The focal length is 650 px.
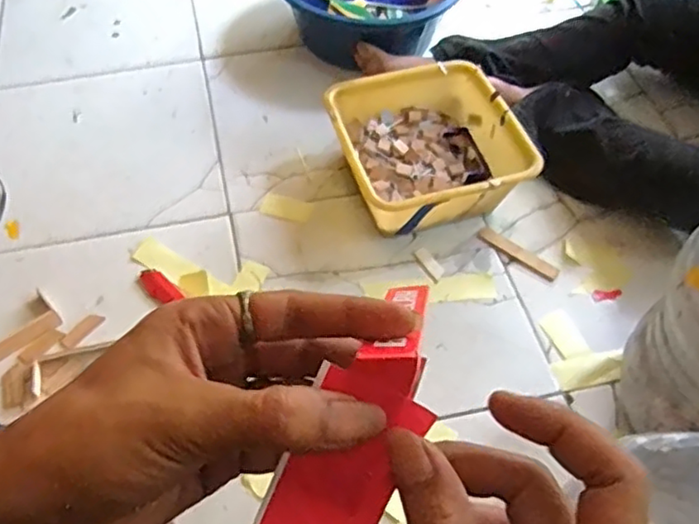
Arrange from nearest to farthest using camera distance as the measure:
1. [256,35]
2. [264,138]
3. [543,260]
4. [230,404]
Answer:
[230,404] < [543,260] < [264,138] < [256,35]

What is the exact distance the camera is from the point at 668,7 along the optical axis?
105.8 centimetres

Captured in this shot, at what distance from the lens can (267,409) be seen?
208 mm

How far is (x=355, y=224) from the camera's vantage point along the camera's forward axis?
102.3cm

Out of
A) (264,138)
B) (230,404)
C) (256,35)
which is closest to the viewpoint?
(230,404)

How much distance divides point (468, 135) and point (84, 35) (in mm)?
791

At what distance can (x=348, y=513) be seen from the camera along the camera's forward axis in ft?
0.764

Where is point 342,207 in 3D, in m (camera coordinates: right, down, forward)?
(-0.012, -0.087, 1.042)

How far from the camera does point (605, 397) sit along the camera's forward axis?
867mm

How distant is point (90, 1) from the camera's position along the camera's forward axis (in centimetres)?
132.1

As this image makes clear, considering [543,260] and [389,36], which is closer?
[543,260]

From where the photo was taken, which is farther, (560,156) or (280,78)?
(280,78)

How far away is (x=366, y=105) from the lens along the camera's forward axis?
1.047m

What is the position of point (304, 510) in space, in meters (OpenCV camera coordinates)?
(-0.017, 0.092, 0.238)

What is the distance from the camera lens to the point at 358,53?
1.143 meters

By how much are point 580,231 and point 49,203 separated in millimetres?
847

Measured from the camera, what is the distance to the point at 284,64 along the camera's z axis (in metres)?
1.224

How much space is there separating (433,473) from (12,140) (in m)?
1.123

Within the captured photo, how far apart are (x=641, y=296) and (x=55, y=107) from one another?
103.0 centimetres

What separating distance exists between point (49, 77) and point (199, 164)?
0.397 metres

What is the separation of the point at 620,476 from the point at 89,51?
4.199 feet

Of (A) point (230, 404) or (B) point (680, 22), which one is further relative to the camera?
(B) point (680, 22)

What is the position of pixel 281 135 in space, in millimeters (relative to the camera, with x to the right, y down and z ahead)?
(-117, -219, 1110)
